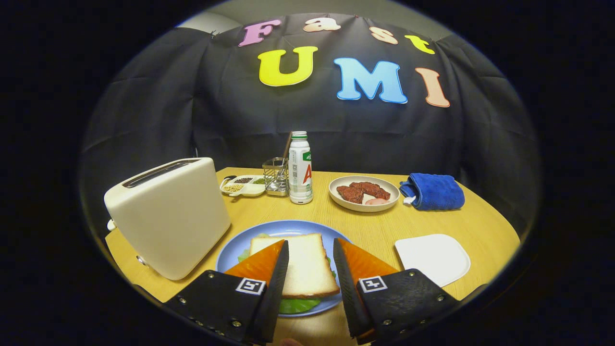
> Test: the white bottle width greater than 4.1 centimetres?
yes
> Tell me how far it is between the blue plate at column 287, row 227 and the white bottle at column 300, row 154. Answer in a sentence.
From the blue plate at column 287, row 227 to the white bottle at column 300, row 154 it is 19.1 centimetres.
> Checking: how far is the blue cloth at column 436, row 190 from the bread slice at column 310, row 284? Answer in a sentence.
The vector from the blue cloth at column 436, row 190 to the bread slice at column 310, row 284 has a length of 44.3 centimetres.
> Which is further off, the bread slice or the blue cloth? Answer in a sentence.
Measured from the camera, the farther of the bread slice and the blue cloth is the blue cloth.
